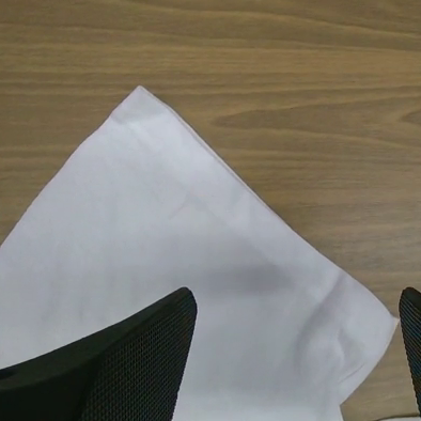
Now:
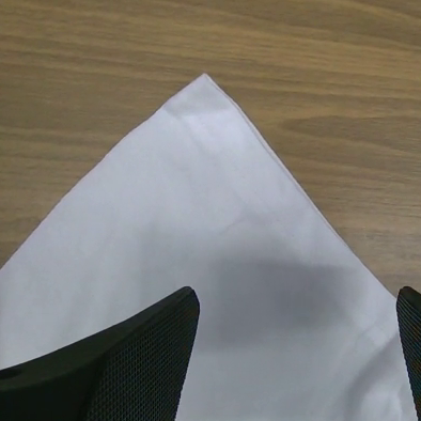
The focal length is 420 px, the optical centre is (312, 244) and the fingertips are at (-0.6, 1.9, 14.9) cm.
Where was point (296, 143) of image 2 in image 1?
[227, 136]
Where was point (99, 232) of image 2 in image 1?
[68, 227]
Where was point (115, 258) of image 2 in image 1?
[84, 247]
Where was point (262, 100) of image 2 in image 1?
[193, 103]
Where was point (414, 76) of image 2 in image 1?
[322, 69]
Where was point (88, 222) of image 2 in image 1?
[56, 220]
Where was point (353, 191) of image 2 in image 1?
[280, 172]
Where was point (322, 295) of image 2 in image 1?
[268, 266]
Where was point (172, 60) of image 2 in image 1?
[114, 77]
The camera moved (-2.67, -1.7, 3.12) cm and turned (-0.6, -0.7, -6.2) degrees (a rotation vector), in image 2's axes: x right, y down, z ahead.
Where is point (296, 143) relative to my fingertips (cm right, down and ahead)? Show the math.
Match in image 1: (227, 136)
Lens distortion: small
Without the rotation = (227, 136) rotated by (0.6, 0.7, 6.2) degrees = (244, 123)
Disparity in x = 244 - 296 = -52 px
Pixels from centre = 244 - 312 = -68 px
Depth = (focal length · move right - pixels from centre · move ahead) / disparity = (420 · (-2.67) - (-68) · 3.12) / (-52) = (-1121.4 - (-212.16)) / (-52) = -909.24 / (-52) = 17.5 cm
Right of the camera = (x - centre x) · depth / focal length = (296 - 312) · 17.5 / 420 = -0.7 cm
Down from the camera = (y - centre y) · depth / focal length = (143 - 244) · 17.5 / 420 = -4.2 cm
Offset = (right, down, depth) - fingertips = (-0.7, -4.2, 17.5) - (-0.6, 1.9, 14.9) = (-0.1, -6.1, 2.6) cm
Between the fingers? no
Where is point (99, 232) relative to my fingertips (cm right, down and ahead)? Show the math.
Match in image 1: (68, 227)
Lens distortion: small
Without the rotation = (68, 227) rotated by (0.6, 0.7, 6.2) degrees = (78, 197)
Disparity in y = 197 - 232 = -35 px
Pixels from centre = 197 - 244 = -47 px
Depth = (focal length · move down - pixels from centre · move ahead) / disparity = (420 · (-1.7) - (-47) · 3.12) / (-35) = (-714 - (-146.64)) / (-35) = -567.36 / (-35) = 16.2 cm
Right of the camera = (x - centre x) · depth / focal length = (99 - 312) · 16.2 / 420 = -8.2 cm
Down from the camera = (y - centre y) · depth / focal length = (232 - 244) · 16.2 / 420 = -0.5 cm
Offset = (right, down, depth) - fingertips = (-8.2, -0.5, 16.2) - (-0.6, 1.9, 14.9) = (-7.6, -2.4, 1.3) cm
Between the fingers? no
